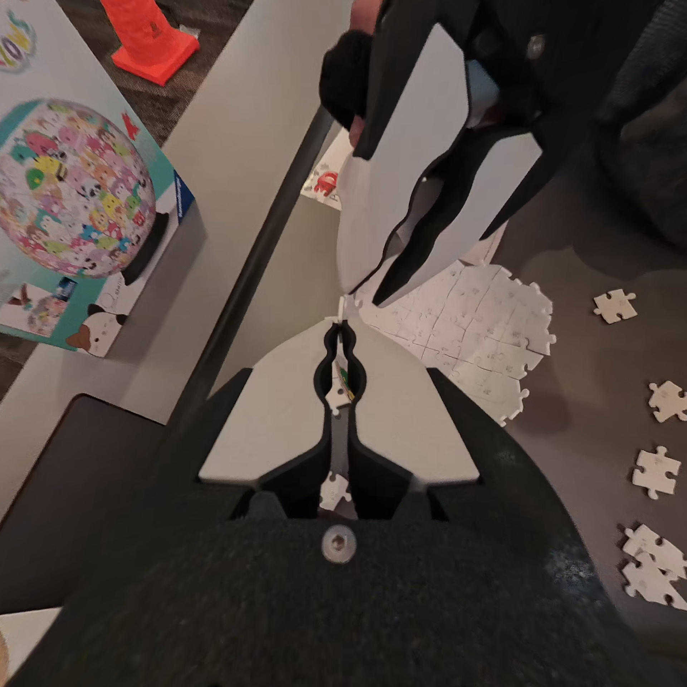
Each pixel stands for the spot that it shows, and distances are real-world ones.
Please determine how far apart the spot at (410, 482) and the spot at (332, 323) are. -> 7.1 centimetres
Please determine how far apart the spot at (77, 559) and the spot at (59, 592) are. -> 2.4 centimetres
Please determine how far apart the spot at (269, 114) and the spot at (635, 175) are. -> 37.3 centimetres
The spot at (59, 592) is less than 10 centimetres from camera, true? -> no
